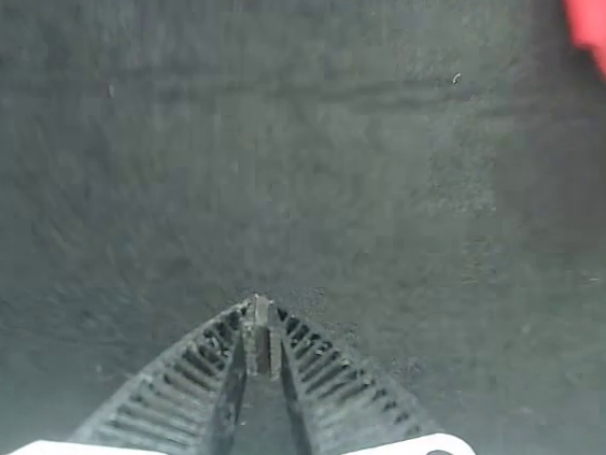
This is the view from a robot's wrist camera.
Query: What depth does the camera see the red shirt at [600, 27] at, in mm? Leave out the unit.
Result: 163
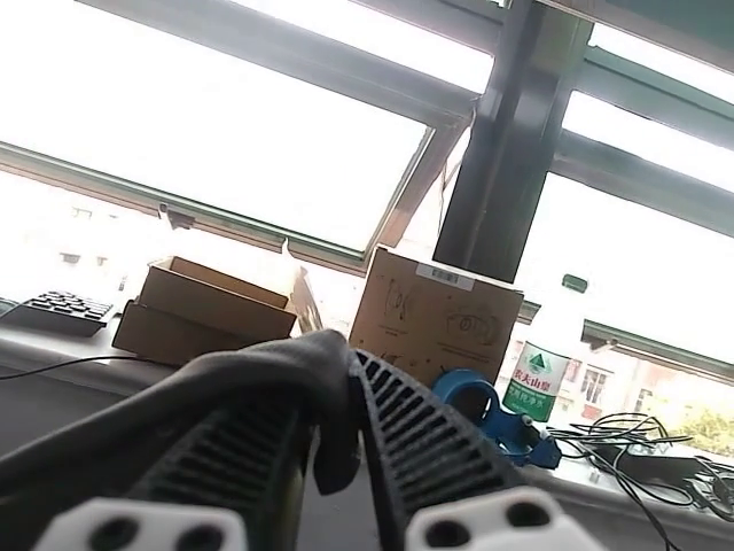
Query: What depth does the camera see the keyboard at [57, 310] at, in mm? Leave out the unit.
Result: 578
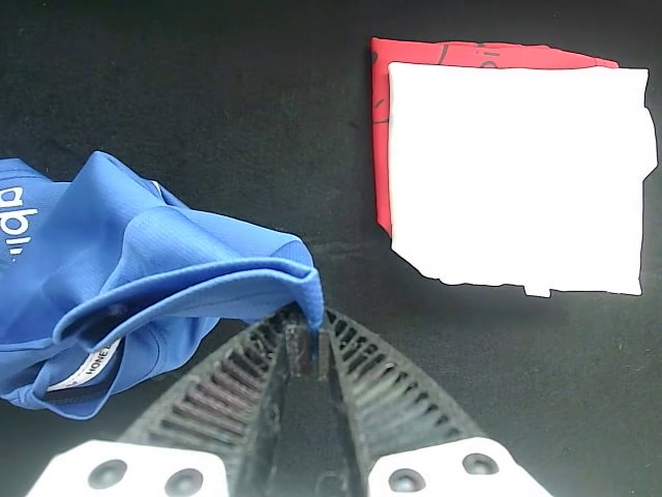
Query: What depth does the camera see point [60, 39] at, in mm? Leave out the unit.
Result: 302
